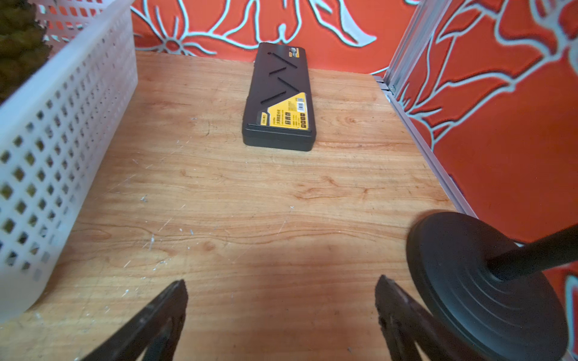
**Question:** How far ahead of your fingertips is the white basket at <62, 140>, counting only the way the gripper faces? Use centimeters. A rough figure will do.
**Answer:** 7 centimeters

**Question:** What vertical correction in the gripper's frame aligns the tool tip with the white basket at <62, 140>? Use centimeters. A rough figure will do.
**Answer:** up by 5 centimeters

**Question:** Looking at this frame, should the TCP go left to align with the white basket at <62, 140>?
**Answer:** yep

